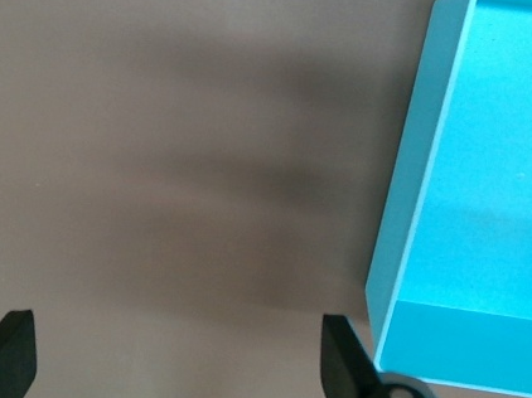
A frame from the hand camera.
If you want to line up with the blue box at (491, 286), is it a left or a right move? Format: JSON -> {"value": "right"}
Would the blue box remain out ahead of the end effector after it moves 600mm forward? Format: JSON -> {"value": false}
